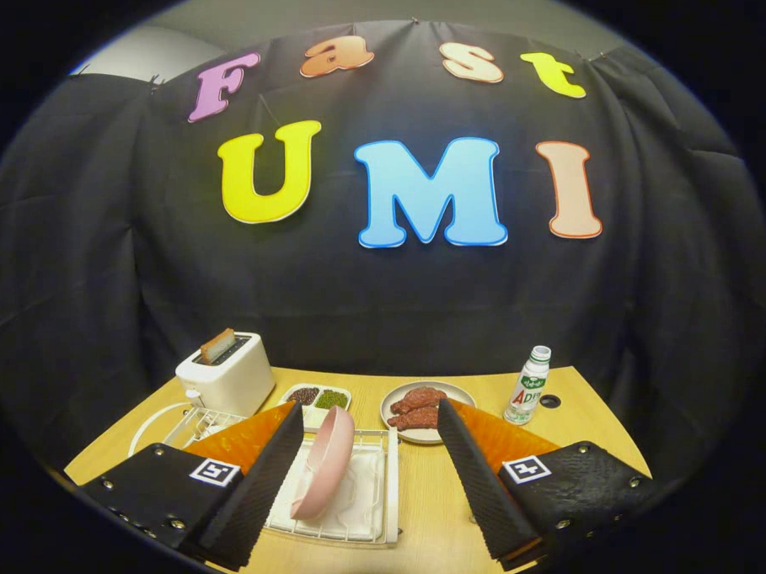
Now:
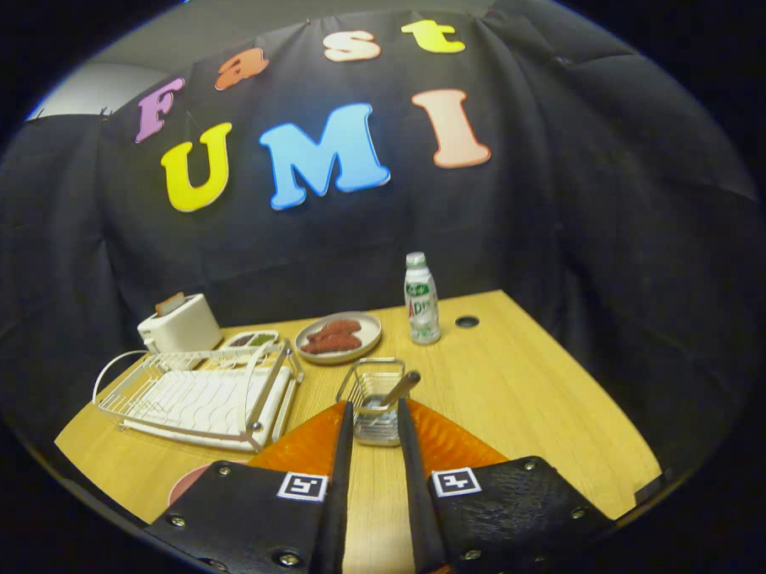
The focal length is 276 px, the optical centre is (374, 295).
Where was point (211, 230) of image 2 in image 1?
[273, 252]
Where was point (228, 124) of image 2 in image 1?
[316, 124]
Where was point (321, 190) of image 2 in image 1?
[426, 236]
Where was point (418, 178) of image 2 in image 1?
[529, 242]
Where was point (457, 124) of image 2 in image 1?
[577, 189]
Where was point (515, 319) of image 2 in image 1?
[588, 403]
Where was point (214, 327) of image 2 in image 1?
[266, 371]
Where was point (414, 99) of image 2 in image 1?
[538, 147]
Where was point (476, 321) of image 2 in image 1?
[558, 402]
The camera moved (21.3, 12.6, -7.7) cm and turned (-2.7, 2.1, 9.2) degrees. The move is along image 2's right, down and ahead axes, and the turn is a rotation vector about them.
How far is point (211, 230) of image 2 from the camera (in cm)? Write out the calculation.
Match in image 1: (273, 252)
Lens distortion: too large to triangulate
Depth ~ 74.8 cm
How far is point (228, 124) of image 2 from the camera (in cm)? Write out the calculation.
Match in image 1: (316, 124)
Lens distortion: too large to triangulate
Depth ~ 63.1 cm
